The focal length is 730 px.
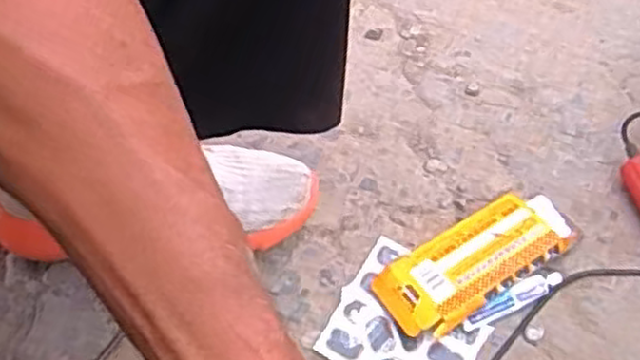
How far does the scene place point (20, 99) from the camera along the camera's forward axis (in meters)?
0.26

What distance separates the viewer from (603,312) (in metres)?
0.65

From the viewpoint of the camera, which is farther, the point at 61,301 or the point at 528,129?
the point at 528,129

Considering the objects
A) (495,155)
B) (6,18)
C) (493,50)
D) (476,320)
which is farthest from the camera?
(493,50)

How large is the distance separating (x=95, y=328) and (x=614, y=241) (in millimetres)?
480

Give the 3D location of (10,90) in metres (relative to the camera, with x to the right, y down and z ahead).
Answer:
(-0.109, -0.032, 0.262)

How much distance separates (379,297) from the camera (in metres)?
0.64

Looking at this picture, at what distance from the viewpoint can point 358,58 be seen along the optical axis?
2.618 feet

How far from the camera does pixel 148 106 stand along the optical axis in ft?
0.90

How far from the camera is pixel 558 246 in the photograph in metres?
0.65

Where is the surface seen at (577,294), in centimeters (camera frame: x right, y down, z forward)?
(23.3, 10.4, 65.5)

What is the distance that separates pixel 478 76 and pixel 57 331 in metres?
0.49

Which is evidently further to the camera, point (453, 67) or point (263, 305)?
point (453, 67)

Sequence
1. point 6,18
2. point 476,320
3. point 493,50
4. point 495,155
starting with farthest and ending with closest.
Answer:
point 493,50, point 495,155, point 476,320, point 6,18

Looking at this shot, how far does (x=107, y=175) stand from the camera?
267 mm

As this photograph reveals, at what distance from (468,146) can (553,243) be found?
145 mm

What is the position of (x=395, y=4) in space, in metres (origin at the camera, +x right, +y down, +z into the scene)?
(0.088, -0.206, 0.848)

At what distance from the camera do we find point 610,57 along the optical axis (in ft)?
2.67

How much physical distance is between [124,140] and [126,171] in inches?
0.45

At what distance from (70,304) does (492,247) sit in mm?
372

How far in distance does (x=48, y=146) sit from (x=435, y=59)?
595mm

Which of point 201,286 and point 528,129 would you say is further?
point 528,129

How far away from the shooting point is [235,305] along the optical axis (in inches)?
10.60
